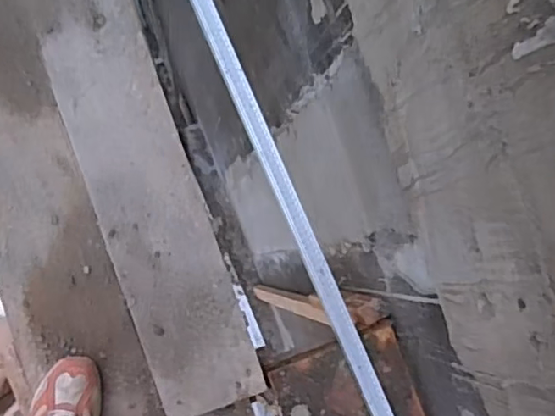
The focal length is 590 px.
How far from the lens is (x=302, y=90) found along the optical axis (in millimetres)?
1221

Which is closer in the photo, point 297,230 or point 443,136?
point 443,136

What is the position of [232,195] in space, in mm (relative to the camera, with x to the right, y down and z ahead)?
(-204, -57, 2670)

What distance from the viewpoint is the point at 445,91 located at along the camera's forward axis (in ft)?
2.124

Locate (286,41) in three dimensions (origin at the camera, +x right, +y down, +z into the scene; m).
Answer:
(0.019, -0.344, 1.232)

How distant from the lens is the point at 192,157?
294.8 cm

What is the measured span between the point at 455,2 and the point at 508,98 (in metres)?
0.109

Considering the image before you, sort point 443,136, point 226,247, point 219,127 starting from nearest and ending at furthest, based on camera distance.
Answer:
point 443,136
point 219,127
point 226,247

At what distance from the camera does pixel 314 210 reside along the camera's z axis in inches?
55.36

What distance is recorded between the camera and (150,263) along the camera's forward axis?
3.402ft

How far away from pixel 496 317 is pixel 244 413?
0.553 metres

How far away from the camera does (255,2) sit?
4.428 ft

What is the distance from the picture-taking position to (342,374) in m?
1.108

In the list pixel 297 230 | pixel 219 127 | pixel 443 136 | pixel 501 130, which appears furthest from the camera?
pixel 219 127

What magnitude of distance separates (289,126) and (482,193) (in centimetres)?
82.8

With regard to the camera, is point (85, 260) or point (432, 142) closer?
point (432, 142)

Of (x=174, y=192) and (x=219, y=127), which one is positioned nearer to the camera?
(x=174, y=192)

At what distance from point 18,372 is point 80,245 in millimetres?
254

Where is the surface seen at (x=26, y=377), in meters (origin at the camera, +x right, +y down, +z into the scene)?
(-0.429, 0.290, 0.993)

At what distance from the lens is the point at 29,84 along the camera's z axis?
3.419 ft

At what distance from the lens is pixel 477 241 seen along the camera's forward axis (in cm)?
68.2

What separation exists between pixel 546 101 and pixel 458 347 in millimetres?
409

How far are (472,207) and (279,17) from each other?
0.715 m
